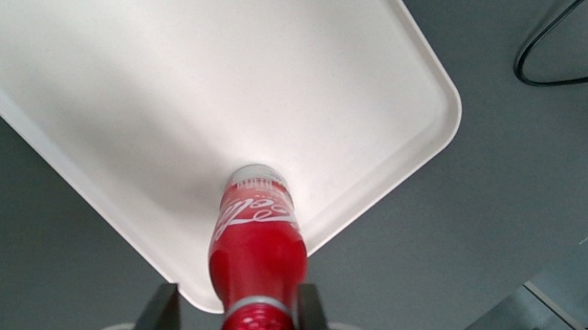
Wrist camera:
Per the end effector's camera, does it need to go up or down to point at the tray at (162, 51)?
Up.
Would the gripper have to move left or right to meet the tray?
Left.
To center the bottle on the gripper's axis, what sideways and vertical motion is required?
0.4 inches to the right, 0.6 inches up.
Along the line the hand is pointing, how far ahead of the fingertips does the bottle lie?
About 0.7 inches.
How far ahead, along the approach direction, is the tray from the gripper fingers?
About 5.1 inches.
